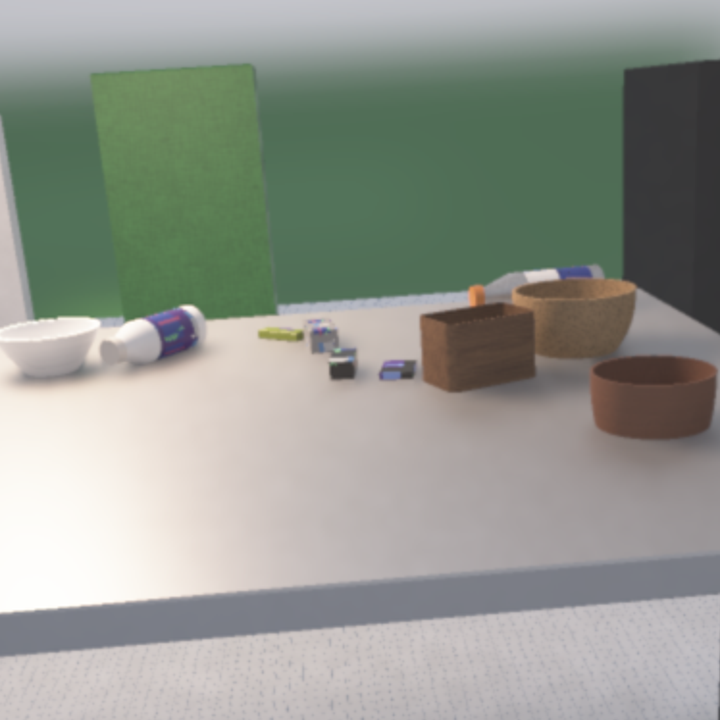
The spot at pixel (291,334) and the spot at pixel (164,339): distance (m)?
Approximately 0.157 m
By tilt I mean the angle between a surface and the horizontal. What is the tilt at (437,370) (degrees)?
Approximately 90 degrees
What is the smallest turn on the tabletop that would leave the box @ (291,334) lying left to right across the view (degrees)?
Approximately 36 degrees
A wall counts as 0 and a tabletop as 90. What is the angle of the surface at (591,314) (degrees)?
Approximately 5 degrees
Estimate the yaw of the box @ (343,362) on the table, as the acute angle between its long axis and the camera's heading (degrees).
Approximately 4 degrees
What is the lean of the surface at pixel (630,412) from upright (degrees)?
Approximately 5 degrees
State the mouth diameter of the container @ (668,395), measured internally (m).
Approximately 0.099 m
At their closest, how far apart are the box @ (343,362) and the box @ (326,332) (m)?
Approximately 0.074 m
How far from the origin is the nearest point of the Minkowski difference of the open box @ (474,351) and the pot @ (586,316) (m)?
Approximately 0.032 m
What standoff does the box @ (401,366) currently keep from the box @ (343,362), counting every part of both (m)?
Approximately 0.027 m
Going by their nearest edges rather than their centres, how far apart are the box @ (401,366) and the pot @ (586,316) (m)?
Approximately 0.119 m
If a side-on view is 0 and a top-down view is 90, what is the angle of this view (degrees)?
Approximately 13 degrees
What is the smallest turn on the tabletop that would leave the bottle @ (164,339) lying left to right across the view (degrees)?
Approximately 59 degrees
